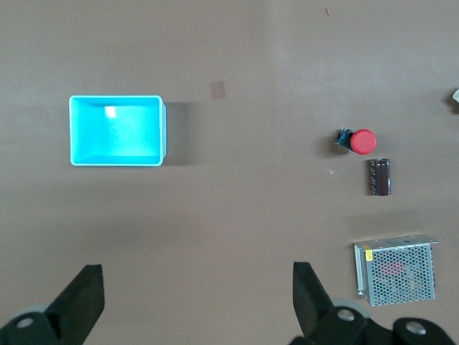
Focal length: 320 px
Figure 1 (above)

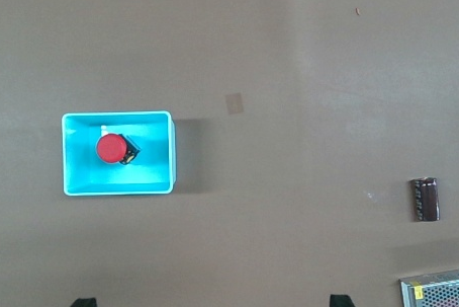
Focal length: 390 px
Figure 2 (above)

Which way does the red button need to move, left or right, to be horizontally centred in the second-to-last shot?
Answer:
left
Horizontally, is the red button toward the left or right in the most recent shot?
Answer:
left
